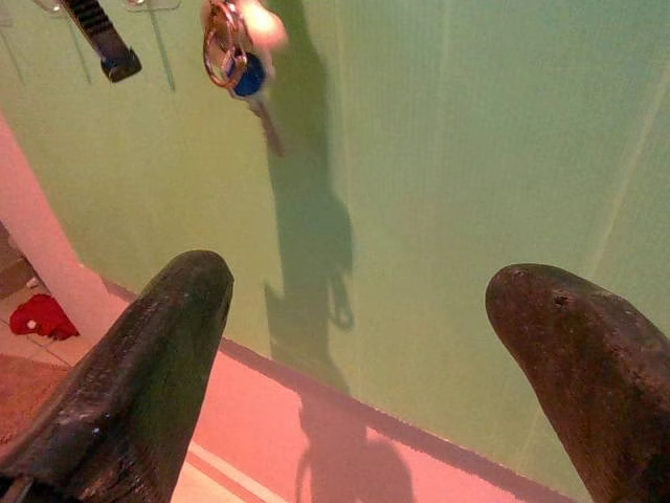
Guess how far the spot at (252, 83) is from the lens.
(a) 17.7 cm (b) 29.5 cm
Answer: a
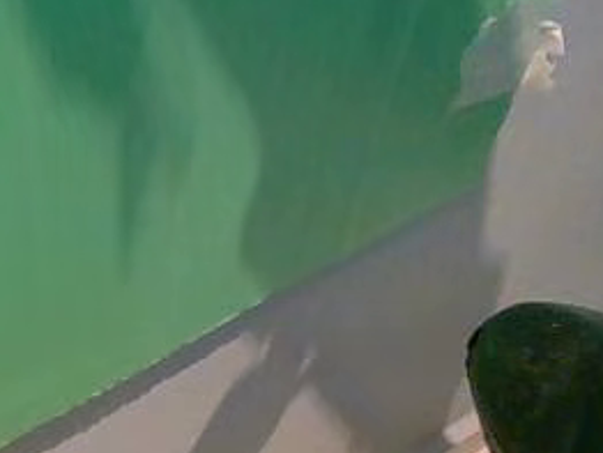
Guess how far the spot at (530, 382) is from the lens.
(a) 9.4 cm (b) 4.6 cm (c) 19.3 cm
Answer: a
